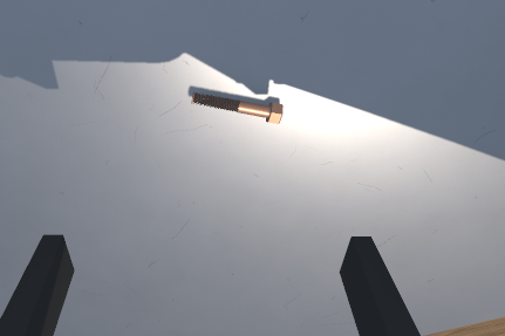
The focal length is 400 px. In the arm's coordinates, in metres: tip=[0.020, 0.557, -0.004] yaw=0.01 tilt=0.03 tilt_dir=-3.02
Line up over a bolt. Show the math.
Bolt: at (241, 107)
Spot straight below the gripper: (213, 107)
Offset right in the picture ~ 0.013 m
Offset up in the picture ~ 0.005 m
Picture right, in the arm's axes = (cos(yaw), sin(yaw)) = (cos(0.01), sin(0.01)) = (1.000, 0.010)
Picture up, in the arm's axes = (-sin(yaw), cos(yaw)) = (-0.010, 1.000)
Move = offset right * picture right + offset up * picture up = 0.013 * (1.000, 0.010) + 0.005 * (-0.010, 1.000) = (0.013, 0.005) m
Target = tip + move = (0.020, 0.557) + (0.013, 0.005) = (0.033, 0.562) m
Length of the move = sqrt(0.013**2 + 0.005**2) = 0.014 m
Lined up before moving (within 0.02 m)? 0.014 < 0.02, so yes
